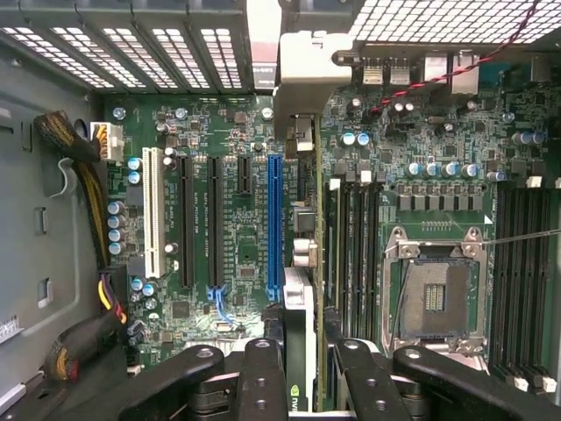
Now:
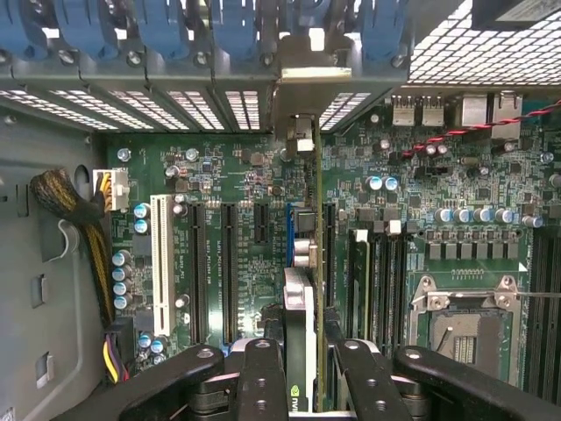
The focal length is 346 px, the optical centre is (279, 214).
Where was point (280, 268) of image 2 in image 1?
[262, 219]
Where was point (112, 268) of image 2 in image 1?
[108, 216]
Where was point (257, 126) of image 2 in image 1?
[239, 86]
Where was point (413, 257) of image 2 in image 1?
[385, 209]
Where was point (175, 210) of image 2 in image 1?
[165, 161]
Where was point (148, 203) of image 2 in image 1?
[141, 156]
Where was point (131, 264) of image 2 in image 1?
[125, 214]
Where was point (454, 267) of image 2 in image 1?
[423, 218]
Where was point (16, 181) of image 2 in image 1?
[21, 119]
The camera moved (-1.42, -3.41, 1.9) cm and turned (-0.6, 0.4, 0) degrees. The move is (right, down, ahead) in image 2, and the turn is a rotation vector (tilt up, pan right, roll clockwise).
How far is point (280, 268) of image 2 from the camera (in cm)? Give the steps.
In image 1: (262, 219)
Lens distortion: small
With the camera's turn undone = (262, 219) rotated by (0.6, -0.4, 0) degrees = (260, 215)
Parallax in y = 215 − 268 = -53 px
Pixels from centre = 215 − 214 = 1 px
Depth = (focal length × move down − pixels from centre × move ahead) / parallax = (346 × (-3.41) − 1 × 1.9) / (-53) = (-1179.86 − 1.9) / (-53) = -1181.76 / (-53) = 22.3 cm
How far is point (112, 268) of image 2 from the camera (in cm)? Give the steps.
In image 1: (108, 216)
Lens distortion: small
With the camera's turn undone = (108, 216) rotated by (0.6, -0.4, 0) degrees = (105, 212)
Parallax in y = 212 − 268 = -56 px
Pixels from centre = 212 − 214 = -2 px
Depth = (focal length × move down − pixels from centre × move ahead) / parallax = (346 × (-3.41) − (-2) × 1.9) / (-56) = (-1179.86 − (-3.8)) / (-56) = -1176.06 / (-56) = 21.0 cm
